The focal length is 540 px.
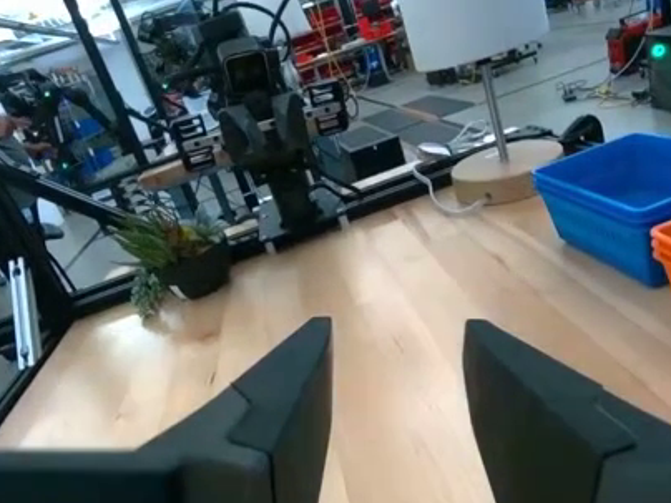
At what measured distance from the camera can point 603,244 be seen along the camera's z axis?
43.7cm

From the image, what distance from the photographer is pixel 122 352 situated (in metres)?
0.607

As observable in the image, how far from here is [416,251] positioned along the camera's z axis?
1.970 ft

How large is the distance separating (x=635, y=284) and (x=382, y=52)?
5.297 m

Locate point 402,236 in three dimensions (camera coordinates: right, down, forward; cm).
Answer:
(8.2, -1.8, 65.4)

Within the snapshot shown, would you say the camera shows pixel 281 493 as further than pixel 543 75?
No

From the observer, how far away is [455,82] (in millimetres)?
5470

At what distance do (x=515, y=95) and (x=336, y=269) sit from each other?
4.867m

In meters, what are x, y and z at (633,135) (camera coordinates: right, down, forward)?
(0.280, -0.109, 0.497)

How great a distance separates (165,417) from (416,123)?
433.1cm

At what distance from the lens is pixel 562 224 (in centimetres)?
49.3

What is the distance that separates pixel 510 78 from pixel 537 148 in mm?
5153

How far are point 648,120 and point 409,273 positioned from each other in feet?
11.763

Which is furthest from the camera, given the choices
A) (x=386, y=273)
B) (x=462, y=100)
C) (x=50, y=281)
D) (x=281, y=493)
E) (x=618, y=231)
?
(x=462, y=100)

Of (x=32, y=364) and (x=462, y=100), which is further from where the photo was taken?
(x=462, y=100)

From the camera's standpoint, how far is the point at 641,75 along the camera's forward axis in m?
4.197

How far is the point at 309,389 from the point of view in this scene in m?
0.076

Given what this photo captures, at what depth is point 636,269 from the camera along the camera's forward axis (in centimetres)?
40.7

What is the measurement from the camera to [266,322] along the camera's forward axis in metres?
0.558

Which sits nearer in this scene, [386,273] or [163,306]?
[386,273]

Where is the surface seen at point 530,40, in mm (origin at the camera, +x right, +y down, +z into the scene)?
(211, -228, 577)

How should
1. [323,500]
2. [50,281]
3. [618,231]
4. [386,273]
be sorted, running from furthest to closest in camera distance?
[50,281] → [386,273] → [618,231] → [323,500]

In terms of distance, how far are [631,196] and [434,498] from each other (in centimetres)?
36.7
